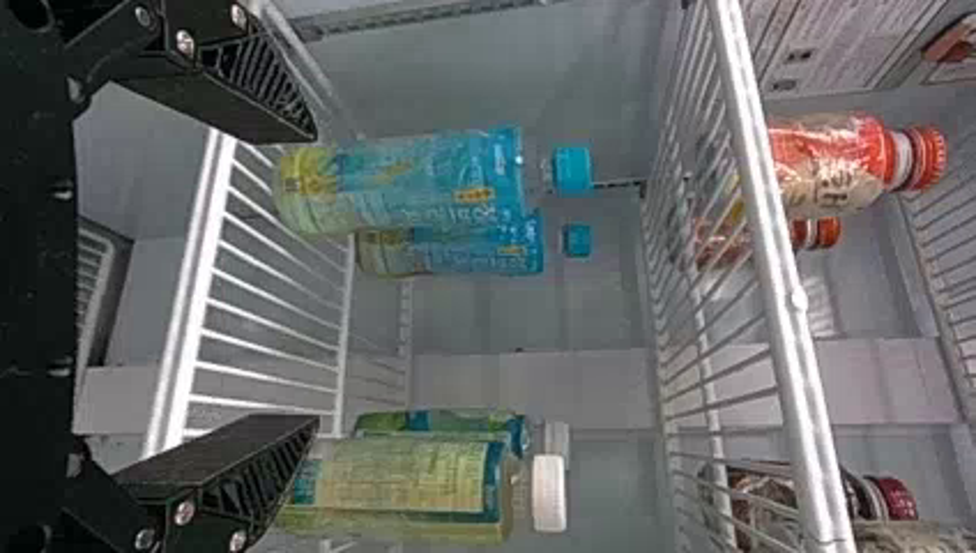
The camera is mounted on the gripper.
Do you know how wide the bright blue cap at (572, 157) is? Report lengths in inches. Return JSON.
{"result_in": 0.9}
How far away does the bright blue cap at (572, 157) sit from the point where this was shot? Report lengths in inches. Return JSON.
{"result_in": 12.3}
